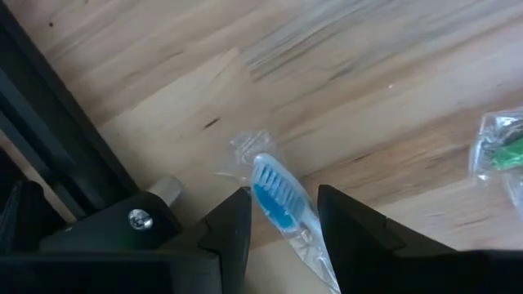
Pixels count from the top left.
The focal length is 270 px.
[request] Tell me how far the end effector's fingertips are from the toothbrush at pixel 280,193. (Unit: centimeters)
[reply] 0.6 cm
